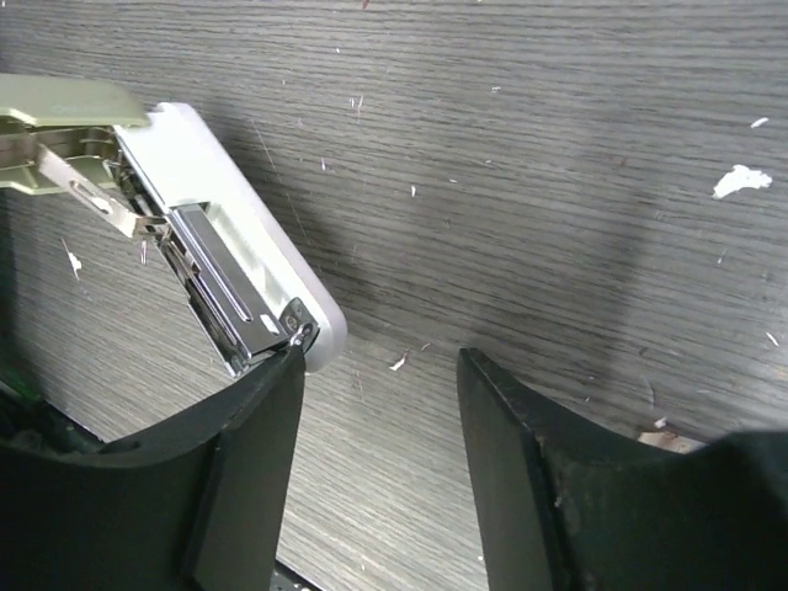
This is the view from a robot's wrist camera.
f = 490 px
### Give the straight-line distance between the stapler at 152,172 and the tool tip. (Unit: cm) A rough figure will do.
9 centimetres

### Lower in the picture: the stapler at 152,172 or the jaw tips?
the jaw tips

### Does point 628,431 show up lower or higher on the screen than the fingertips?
lower

